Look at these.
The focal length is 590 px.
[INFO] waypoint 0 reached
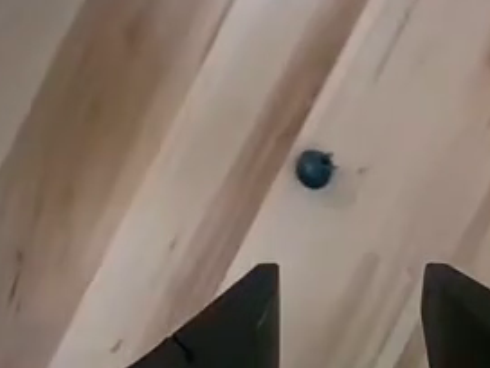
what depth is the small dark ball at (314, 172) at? 218 mm.
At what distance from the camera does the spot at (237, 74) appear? 215 mm.
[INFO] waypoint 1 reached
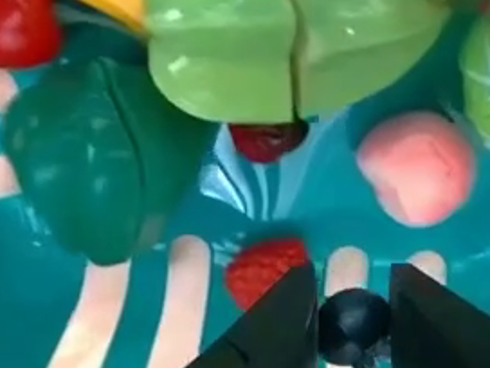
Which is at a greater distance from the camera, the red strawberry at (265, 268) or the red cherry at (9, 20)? The red strawberry.
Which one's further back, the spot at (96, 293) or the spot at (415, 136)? The spot at (96, 293).
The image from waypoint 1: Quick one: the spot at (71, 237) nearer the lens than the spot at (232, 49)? No.
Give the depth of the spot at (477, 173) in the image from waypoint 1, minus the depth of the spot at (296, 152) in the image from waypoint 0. -47 mm.
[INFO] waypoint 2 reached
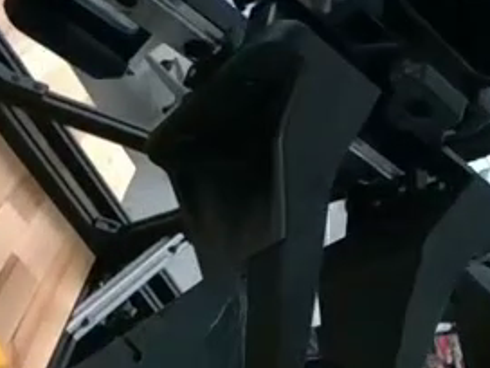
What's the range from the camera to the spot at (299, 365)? 116 mm.
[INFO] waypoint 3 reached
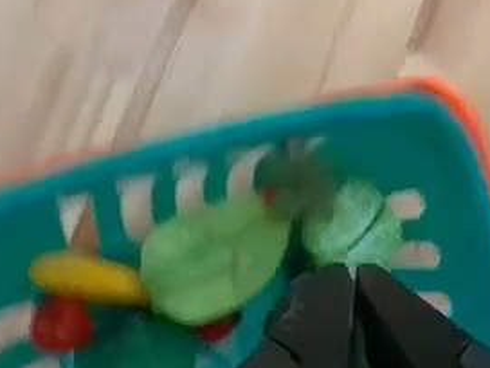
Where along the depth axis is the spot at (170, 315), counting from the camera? 258 mm.
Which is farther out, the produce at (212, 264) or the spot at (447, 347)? The produce at (212, 264).
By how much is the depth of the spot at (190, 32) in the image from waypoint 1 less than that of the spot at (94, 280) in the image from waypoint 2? 556 mm.
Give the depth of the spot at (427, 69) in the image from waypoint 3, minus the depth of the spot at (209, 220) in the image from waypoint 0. 125 mm.
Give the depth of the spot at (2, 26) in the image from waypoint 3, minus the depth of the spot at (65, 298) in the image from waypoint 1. 83 mm.
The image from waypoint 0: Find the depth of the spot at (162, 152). 215 mm.
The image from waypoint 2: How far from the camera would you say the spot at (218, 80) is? 137 mm.
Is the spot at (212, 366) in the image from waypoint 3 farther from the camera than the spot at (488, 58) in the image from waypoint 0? Yes.
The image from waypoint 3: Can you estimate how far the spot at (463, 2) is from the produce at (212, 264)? 237 mm.
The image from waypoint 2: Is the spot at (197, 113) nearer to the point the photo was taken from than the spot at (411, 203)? Yes.
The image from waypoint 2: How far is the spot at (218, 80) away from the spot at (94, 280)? 591 mm.
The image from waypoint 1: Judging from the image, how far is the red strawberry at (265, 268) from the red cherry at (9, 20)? 99 mm.
